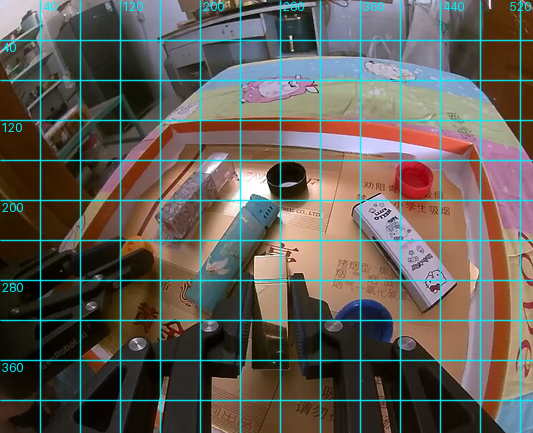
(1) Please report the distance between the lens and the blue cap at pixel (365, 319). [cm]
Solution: 10
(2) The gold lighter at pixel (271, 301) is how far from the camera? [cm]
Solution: 11
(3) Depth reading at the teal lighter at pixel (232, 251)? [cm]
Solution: 14
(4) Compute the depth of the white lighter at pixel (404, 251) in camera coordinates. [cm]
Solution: 12
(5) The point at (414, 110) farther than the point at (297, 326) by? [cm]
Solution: 15
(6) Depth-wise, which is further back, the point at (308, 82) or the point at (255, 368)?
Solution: point at (308, 82)
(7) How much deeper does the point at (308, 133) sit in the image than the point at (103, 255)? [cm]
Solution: 4
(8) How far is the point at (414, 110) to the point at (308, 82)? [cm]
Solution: 16
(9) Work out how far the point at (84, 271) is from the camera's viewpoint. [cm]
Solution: 14
